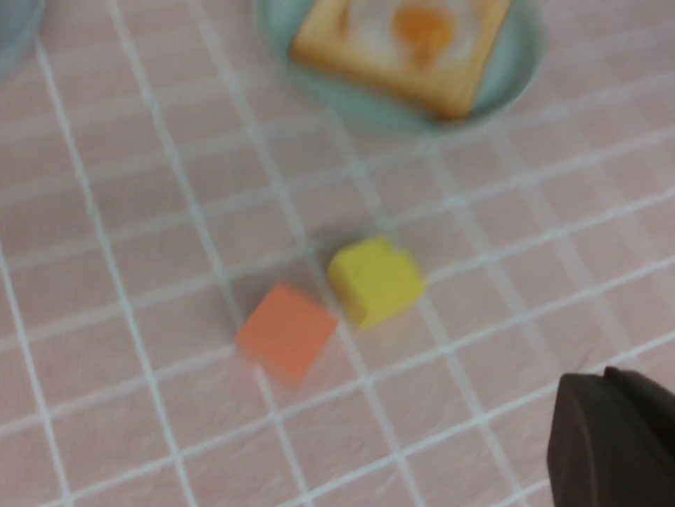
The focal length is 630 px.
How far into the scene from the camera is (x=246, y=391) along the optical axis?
12.45 inches

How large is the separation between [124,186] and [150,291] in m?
0.07

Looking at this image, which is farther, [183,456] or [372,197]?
[372,197]

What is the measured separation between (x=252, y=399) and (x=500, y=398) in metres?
0.13

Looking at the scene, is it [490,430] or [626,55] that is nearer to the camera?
[490,430]

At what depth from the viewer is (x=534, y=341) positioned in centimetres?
35.4

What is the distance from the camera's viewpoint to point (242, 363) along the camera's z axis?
322 mm

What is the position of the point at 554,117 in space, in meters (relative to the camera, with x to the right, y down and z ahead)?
(0.150, -0.094, 0.437)

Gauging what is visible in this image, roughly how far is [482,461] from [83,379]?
0.656ft

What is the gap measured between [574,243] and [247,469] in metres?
0.23

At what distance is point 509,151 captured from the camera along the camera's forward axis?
0.41 m

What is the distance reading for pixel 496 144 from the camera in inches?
16.39

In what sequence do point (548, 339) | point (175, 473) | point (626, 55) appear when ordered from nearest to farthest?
point (175, 473) → point (548, 339) → point (626, 55)

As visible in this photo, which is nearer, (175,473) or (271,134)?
(175,473)

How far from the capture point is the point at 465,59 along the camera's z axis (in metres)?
0.39

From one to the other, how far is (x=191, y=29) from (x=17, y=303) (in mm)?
206

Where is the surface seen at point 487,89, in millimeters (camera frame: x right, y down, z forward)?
(98, -107, 414)

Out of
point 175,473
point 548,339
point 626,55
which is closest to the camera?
point 175,473

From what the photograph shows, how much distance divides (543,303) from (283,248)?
0.506 ft

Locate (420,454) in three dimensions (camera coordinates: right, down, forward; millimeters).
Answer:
(41, 100, 316)

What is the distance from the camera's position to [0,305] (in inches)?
12.48

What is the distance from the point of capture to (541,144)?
0.42 metres

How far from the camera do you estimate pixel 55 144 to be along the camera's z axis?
0.36m
